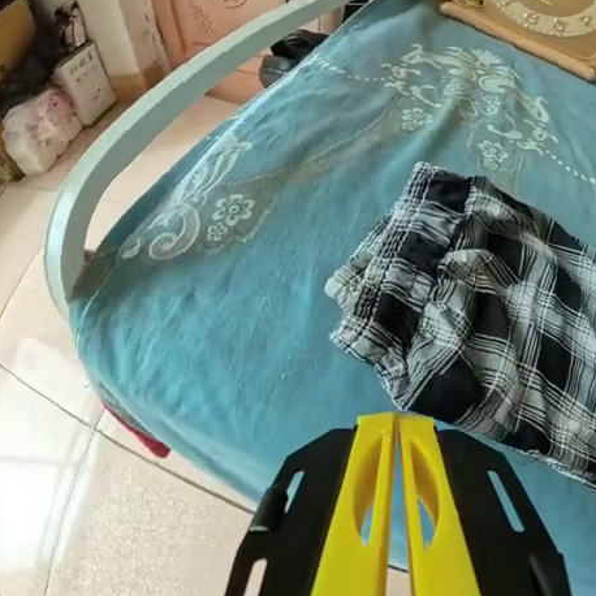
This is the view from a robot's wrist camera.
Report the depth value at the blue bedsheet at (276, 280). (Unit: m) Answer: 0.351 m.
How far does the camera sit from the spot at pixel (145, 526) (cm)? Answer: 81.0 cm.
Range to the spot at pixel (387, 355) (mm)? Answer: Looks like 272 mm.
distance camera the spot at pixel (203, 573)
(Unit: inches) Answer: I'd say 28.9 in.
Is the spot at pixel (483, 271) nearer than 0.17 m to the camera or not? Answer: No.
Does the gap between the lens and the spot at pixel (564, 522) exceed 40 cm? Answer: No.
